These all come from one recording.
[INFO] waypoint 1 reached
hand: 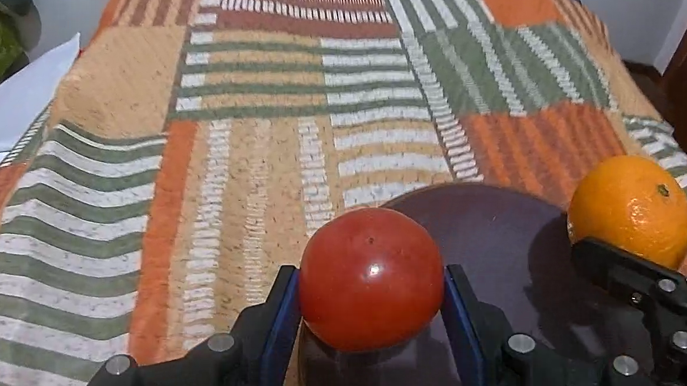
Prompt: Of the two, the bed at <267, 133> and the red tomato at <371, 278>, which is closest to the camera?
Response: Between the bed at <267, 133> and the red tomato at <371, 278>, the lens is nearest to the red tomato.

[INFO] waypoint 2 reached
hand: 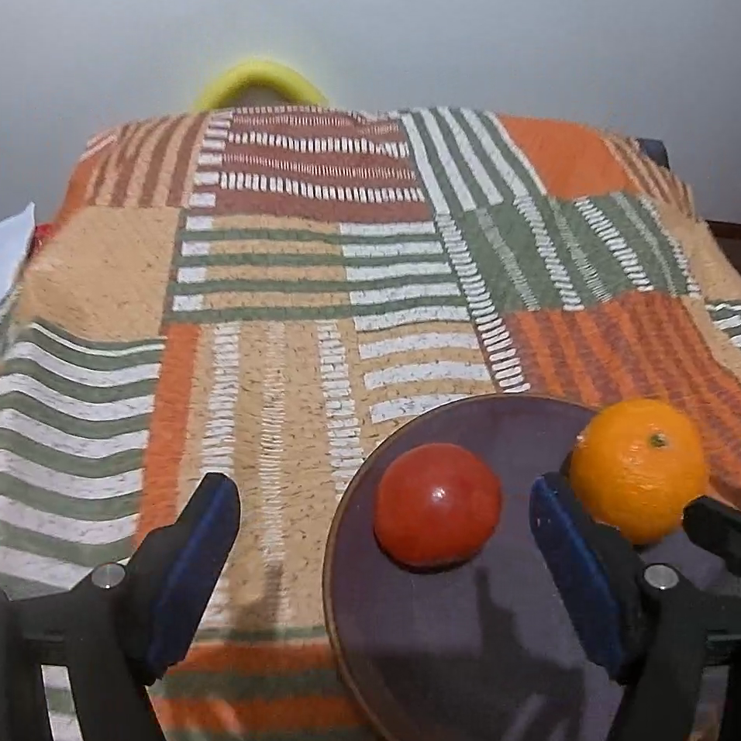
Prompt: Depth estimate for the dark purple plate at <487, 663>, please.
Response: The estimated depth of the dark purple plate at <487, 663> from the camera is 15.6 cm.

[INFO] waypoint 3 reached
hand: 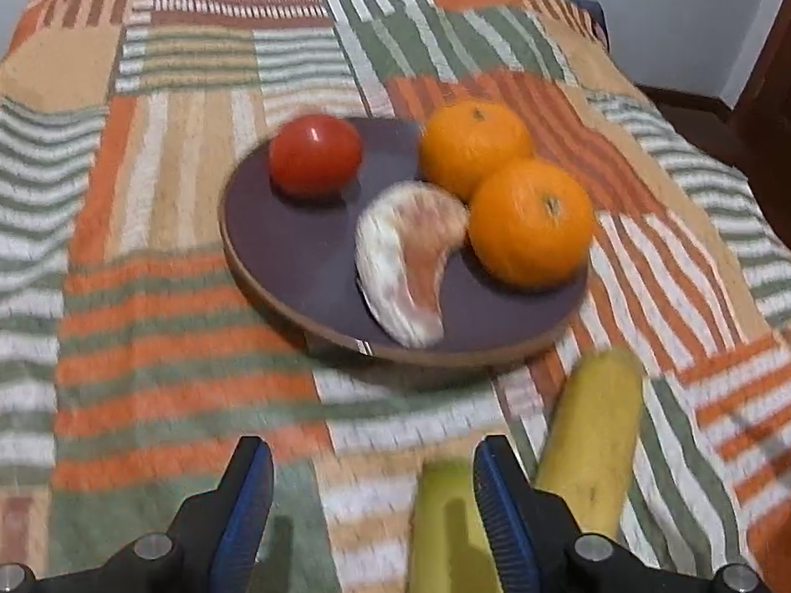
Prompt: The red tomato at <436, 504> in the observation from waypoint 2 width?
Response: The physical width of the red tomato at <436, 504> in the observation from waypoint 2 comes out to 4.9 cm.

